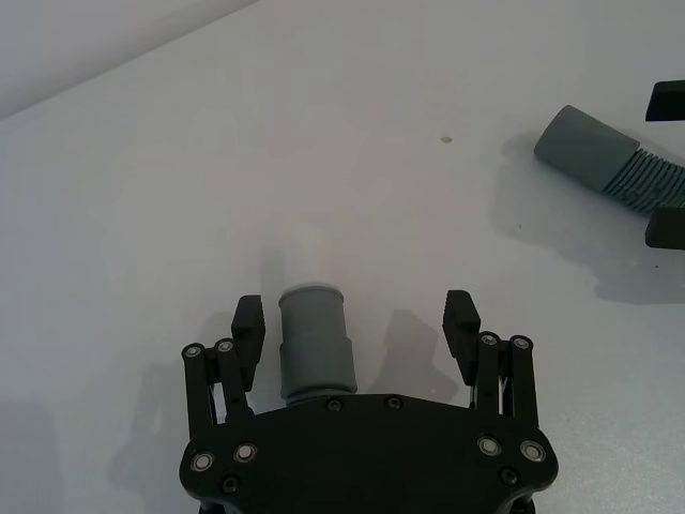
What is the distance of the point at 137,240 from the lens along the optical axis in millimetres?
188

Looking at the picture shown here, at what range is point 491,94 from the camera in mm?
271

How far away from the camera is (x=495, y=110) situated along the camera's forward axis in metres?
0.263

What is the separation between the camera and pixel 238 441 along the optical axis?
0.342 feet

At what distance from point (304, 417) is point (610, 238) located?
199mm

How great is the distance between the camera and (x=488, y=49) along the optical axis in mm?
298

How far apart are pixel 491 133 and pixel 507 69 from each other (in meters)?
0.073

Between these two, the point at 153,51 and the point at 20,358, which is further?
the point at 153,51

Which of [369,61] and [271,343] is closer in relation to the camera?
[271,343]

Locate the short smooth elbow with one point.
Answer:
(316, 343)

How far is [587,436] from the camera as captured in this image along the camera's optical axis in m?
0.167

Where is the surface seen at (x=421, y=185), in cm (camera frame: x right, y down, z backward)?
(4.2, -3.8, -22.1)

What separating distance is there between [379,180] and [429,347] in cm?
9.2

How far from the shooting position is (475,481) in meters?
0.095

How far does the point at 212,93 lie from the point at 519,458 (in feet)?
0.766

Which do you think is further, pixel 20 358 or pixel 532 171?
pixel 532 171

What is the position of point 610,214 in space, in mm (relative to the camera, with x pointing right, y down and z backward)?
(150, -25, -233)

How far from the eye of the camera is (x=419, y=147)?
0.774 ft
